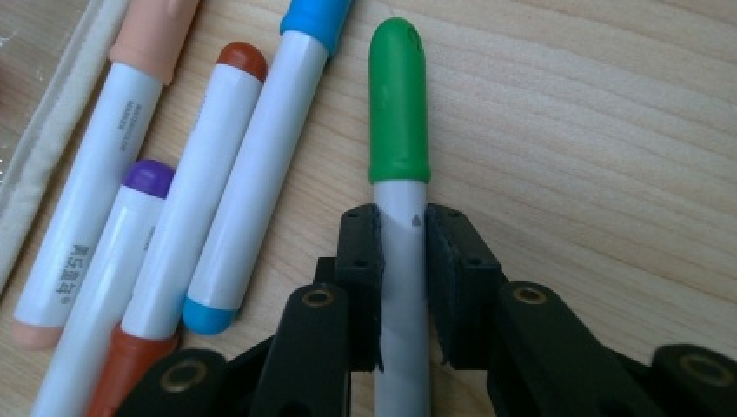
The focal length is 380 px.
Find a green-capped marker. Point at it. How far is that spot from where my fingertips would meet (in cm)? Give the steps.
Where the fingertips would meet: at (397, 230), depth ≈ 11.2 cm
Green-capped marker: at (400, 131), depth ≈ 8.5 cm
Forward = object depth - fingertip depth = 8.5 - 11.2 = -2.7 cm
Right of the fingertips ≈ -0.1 cm
Down from the fingertips ≈ -2.4 cm
Total distance = √(forward² + right² + down²) = √((-2.7)² + (-0.1)² + (-2.4)²) = 3.6 cm
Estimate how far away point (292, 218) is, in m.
0.117
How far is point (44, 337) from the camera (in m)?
0.109
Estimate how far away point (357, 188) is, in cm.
11.6
